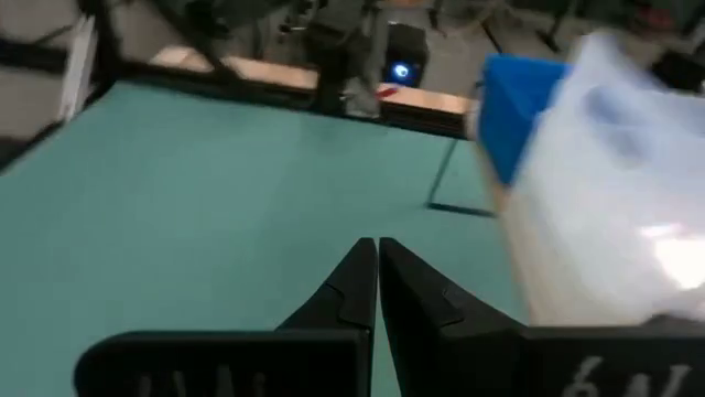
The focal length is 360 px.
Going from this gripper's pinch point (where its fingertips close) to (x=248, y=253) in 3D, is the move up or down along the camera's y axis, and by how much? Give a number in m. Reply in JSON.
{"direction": "down", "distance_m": 0.043}

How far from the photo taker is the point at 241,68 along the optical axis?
67.3cm

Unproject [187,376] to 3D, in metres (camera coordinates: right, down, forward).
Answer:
(-0.016, 0.018, 0.035)

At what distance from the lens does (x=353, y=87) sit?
60.3 centimetres

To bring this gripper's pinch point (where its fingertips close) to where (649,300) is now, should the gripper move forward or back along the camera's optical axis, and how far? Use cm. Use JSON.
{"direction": "forward", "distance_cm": 3.5}

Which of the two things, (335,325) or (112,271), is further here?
(112,271)

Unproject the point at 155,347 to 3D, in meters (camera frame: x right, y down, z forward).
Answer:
(-0.019, 0.015, 0.034)

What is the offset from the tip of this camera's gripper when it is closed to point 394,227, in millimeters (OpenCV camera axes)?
(43, 20, 343)

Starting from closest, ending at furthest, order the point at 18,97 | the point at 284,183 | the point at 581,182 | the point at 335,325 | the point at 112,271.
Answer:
1. the point at 335,325
2. the point at 581,182
3. the point at 112,271
4. the point at 284,183
5. the point at 18,97

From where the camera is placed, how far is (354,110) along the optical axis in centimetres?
62.6

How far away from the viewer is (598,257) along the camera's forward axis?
6.56 inches

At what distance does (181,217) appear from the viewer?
1.369 ft

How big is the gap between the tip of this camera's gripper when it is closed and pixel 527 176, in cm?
15.4

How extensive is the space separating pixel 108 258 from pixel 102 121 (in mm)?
273

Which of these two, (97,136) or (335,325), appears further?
(97,136)

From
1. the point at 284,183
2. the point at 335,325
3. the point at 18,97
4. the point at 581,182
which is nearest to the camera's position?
the point at 335,325

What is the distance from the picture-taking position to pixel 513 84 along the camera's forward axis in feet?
1.10

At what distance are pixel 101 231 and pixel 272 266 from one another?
192 mm

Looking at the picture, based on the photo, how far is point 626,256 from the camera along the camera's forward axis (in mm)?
155

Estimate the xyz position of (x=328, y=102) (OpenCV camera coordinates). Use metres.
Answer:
(-0.040, -0.162, 0.615)

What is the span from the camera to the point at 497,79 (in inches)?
11.70

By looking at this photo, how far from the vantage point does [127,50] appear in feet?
2.02

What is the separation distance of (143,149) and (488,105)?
0.45 meters

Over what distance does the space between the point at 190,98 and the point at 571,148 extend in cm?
59.5

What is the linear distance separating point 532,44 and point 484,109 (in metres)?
3.53

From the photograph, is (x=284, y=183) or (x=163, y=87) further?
(x=163, y=87)

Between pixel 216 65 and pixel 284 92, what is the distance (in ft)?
0.40
